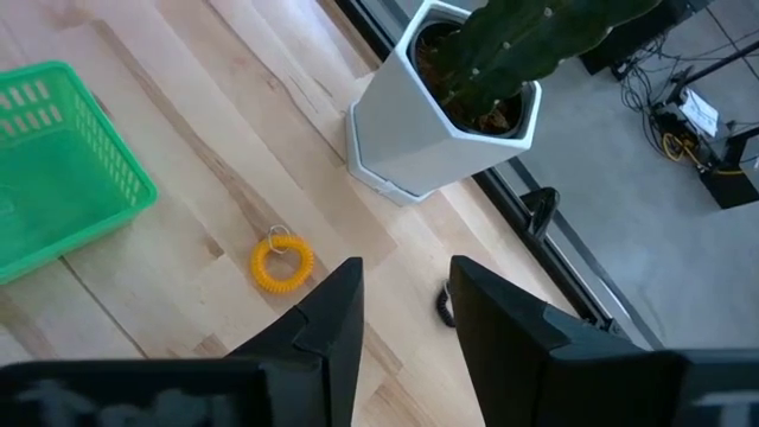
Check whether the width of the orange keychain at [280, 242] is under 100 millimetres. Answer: yes
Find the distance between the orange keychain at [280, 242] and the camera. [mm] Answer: 328
